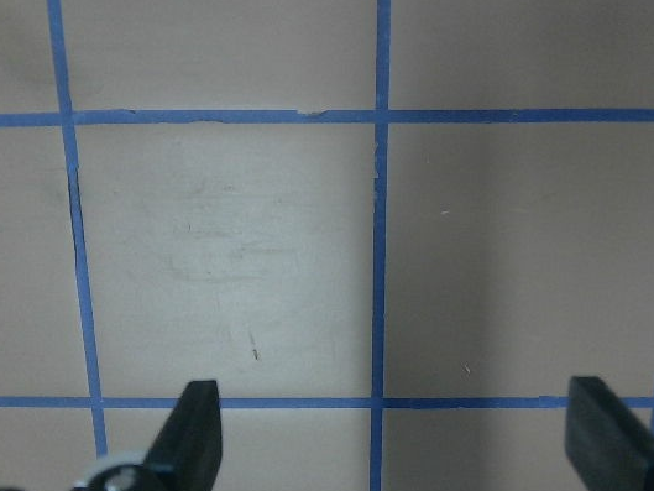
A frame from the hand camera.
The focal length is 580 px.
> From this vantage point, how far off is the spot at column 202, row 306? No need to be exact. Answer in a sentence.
Relative to the camera, the spot at column 202, row 306 sits at a depth of 19 inches.
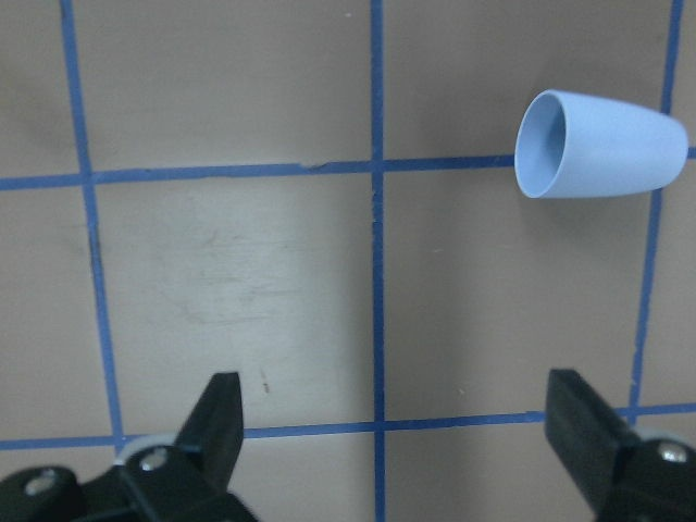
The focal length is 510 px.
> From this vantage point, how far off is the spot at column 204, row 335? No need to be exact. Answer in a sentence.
Relative to the camera, the spot at column 204, row 335 sits at a depth of 18 inches.
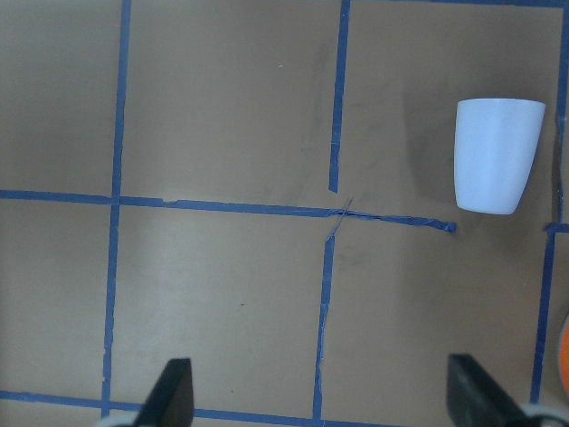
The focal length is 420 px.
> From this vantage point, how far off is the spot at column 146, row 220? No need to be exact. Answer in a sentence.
Relative to the camera, the spot at column 146, row 220 sits at a depth of 19 inches.
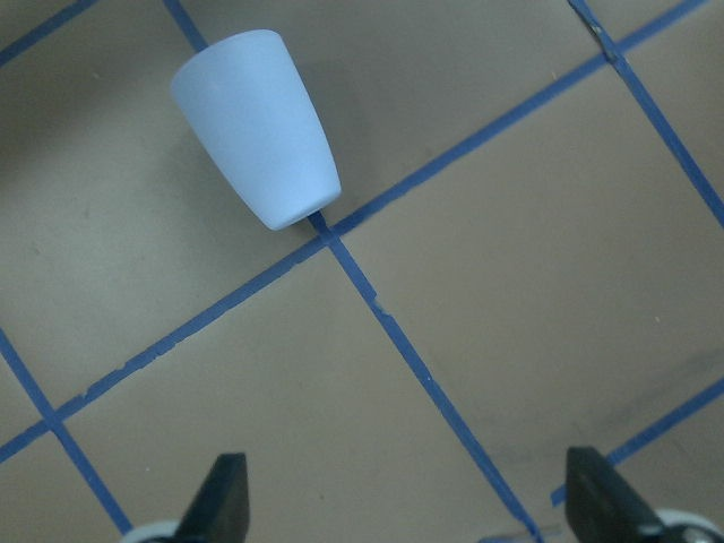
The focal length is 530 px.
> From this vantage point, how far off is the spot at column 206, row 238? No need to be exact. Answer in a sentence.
Relative to the camera, the spot at column 206, row 238 sits at a depth of 15 inches.
